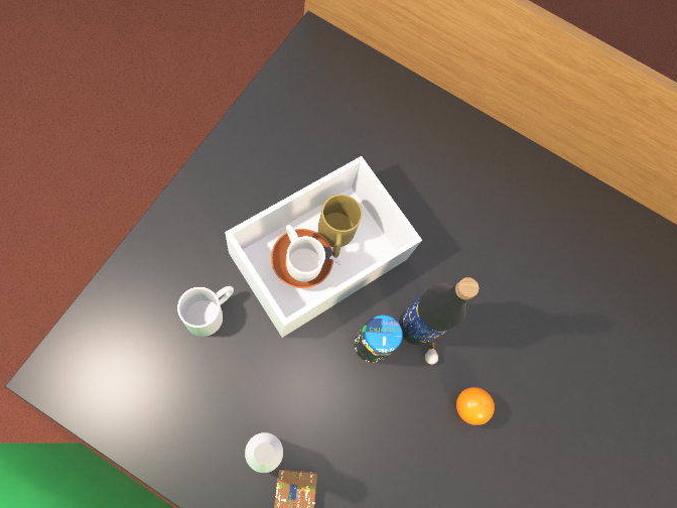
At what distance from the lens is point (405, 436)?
1077mm

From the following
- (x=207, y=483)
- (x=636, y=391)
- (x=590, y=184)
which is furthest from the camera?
(x=590, y=184)

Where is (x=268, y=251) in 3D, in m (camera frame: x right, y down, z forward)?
(-0.141, -0.005, 1.152)

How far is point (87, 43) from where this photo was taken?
2093 mm

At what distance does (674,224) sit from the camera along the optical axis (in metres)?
1.289

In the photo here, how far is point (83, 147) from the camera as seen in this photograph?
1966 millimetres

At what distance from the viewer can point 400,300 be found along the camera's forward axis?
1.158 metres

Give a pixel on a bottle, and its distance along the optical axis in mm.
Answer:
(437, 310), 939 mm

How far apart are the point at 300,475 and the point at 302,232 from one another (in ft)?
1.472

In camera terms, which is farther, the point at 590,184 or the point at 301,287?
the point at 590,184

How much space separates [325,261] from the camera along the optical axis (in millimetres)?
1140

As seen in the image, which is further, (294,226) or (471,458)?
(294,226)

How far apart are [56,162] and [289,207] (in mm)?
1232

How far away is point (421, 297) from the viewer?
992mm

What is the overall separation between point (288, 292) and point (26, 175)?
50.24 inches

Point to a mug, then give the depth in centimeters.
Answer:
(202,309), 109.9 centimeters

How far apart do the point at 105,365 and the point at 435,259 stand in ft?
2.209

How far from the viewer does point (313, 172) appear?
122.1 cm

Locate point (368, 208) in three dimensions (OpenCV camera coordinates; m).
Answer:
(0.061, -0.095, 1.196)
